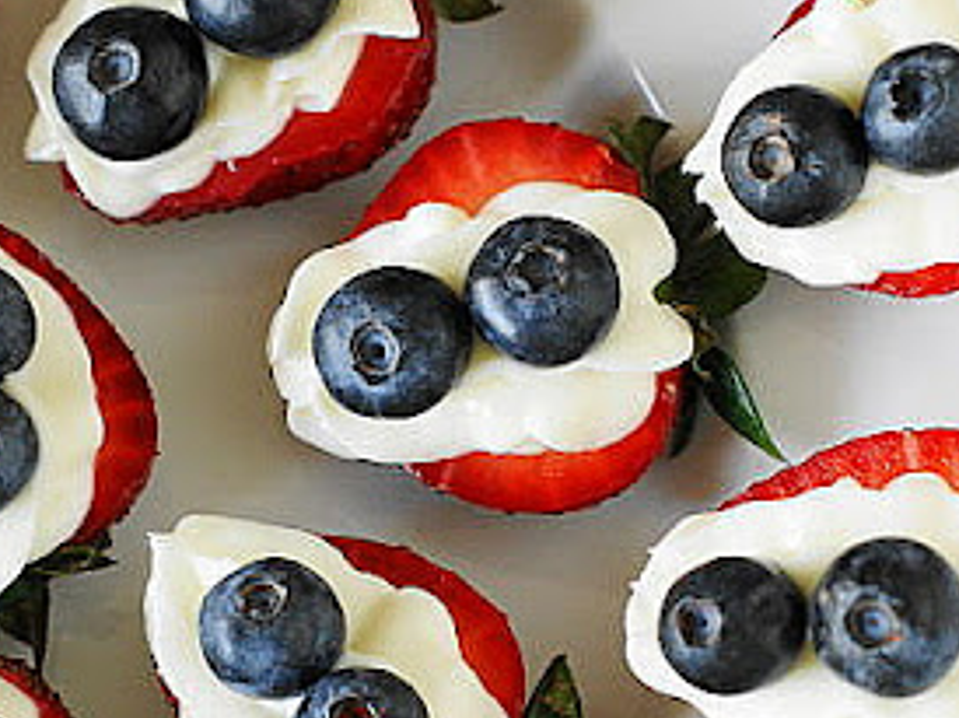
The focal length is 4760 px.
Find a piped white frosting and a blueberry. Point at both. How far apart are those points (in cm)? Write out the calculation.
Piped white frosting: at (827, 695), depth ≈ 43.9 cm
Blueberry: at (390, 341), depth ≈ 44.7 cm
Difference across the image ≈ 5.2 cm
Depth difference = 44.7 - 43.9 = 0.8 cm
Distance = sqrt(difference across the image^2 + depth difference^2) = sqrt(5.2^2 + 0.8^2) = 5.3 cm
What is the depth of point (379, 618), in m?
0.450
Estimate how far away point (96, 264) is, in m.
0.481
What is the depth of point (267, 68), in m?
0.459
